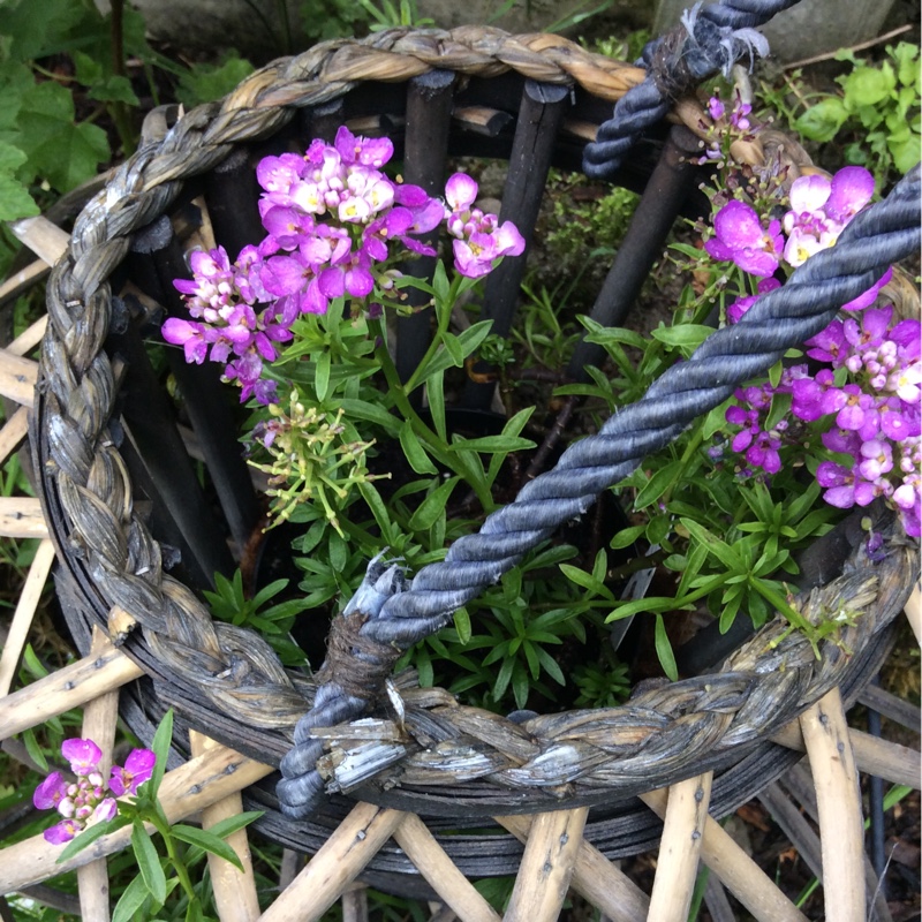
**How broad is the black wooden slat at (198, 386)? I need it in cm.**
1.6

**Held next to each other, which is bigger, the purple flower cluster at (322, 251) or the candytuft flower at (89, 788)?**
purple flower cluster

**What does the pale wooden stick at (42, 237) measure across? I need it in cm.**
1.4

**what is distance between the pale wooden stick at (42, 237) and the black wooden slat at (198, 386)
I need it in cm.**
8.2

